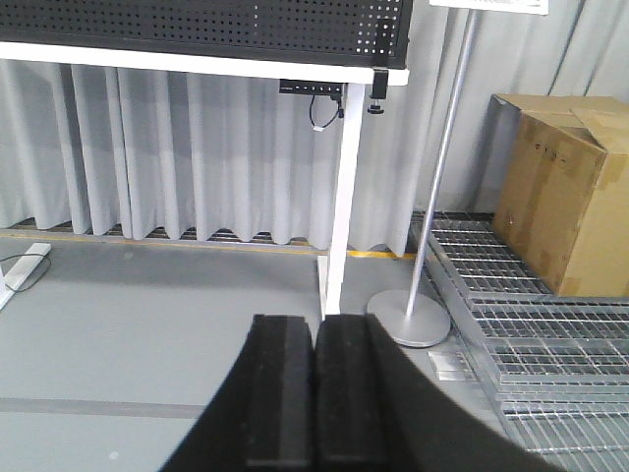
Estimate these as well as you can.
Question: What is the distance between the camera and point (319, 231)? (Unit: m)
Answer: 1.965 metres

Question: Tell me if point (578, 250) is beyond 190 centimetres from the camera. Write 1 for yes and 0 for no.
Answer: 0

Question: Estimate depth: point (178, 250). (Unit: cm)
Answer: 191.9 centimetres

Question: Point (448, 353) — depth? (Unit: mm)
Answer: 1487 millimetres

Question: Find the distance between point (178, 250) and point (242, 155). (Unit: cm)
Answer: 46.0 centimetres

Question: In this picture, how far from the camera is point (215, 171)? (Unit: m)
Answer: 1.863 metres

